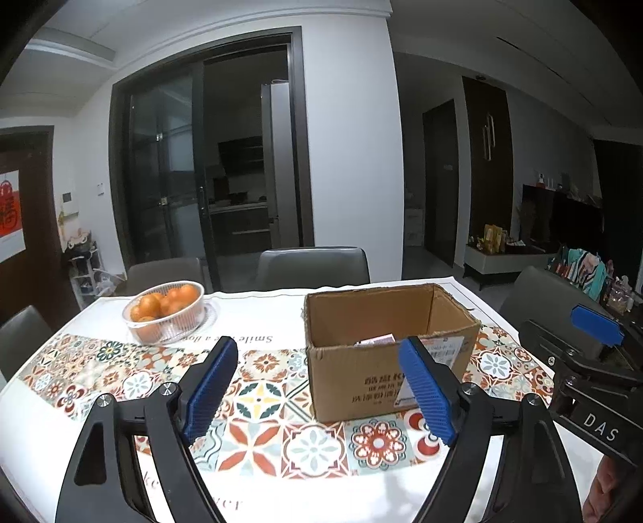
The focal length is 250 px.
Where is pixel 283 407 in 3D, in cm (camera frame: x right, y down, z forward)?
(-5.6, 21.4, 35.1)

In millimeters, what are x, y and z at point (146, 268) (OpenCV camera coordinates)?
(-654, -21, 778)

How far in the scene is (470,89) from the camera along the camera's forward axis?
1.692 meters

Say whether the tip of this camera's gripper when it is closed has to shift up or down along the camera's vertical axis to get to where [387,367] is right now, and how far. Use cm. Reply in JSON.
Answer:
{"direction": "down", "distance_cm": 7.9}

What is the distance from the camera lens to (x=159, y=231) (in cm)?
158.3

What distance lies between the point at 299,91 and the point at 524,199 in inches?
100.90

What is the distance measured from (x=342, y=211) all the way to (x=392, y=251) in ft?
1.381

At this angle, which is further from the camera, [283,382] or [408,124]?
[408,124]

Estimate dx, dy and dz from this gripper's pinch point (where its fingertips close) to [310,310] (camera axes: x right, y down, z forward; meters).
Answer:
(-0.013, 0.026, 0.271)

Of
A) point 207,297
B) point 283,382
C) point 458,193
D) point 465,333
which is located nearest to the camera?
point 465,333

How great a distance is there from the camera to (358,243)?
5.082 ft

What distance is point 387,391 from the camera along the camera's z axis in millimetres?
295

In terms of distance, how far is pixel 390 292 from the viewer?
400 mm

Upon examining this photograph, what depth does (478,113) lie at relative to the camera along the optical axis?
1.787 meters

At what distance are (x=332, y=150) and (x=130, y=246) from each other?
66.90 inches

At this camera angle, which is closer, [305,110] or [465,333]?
[465,333]

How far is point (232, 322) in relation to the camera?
602 millimetres

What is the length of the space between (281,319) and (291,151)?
1210 millimetres

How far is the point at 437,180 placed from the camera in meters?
2.912

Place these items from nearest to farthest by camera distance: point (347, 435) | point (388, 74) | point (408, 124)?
1. point (347, 435)
2. point (388, 74)
3. point (408, 124)

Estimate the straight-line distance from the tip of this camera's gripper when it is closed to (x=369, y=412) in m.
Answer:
0.255

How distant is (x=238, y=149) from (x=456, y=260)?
3.302 meters

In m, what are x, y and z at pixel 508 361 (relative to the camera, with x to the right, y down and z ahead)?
(0.386, 0.178, 0.369)

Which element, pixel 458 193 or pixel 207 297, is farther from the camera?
pixel 458 193

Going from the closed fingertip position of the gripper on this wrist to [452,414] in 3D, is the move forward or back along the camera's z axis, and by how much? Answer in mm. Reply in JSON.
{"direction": "back", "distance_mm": 62}

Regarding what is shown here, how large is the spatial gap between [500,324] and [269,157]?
1639mm

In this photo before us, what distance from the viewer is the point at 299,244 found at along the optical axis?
1.630 metres
